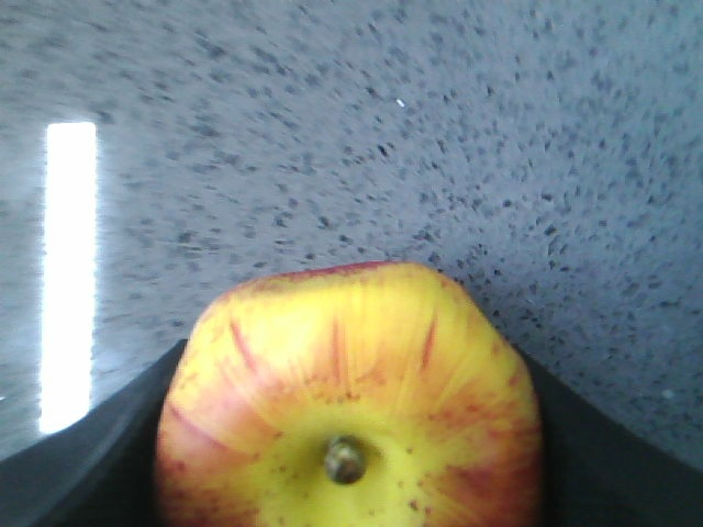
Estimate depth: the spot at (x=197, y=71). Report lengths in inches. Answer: 6.3 in
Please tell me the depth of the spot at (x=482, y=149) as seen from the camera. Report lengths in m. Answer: 0.155 m
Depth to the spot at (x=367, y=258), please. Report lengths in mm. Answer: 154 mm
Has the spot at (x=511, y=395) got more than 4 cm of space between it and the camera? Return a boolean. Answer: true
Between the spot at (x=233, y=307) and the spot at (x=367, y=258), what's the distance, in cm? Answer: 7.3 cm
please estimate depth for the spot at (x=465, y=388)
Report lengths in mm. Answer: 80 mm
